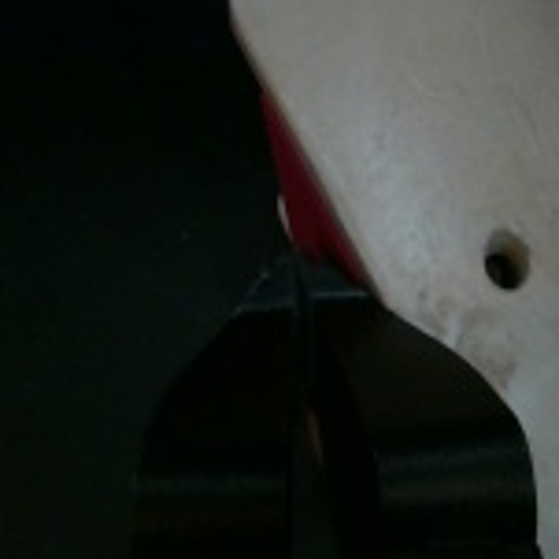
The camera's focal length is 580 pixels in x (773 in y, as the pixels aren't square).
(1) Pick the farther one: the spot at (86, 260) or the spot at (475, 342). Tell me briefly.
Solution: Looks like the spot at (86, 260).
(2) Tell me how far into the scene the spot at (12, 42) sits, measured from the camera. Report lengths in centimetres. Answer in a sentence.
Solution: I'd estimate 27 cm.
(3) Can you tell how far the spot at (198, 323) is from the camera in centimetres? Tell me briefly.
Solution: Roughly 23 cm.
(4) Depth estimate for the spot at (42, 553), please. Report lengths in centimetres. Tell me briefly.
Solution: Looks like 22 cm.
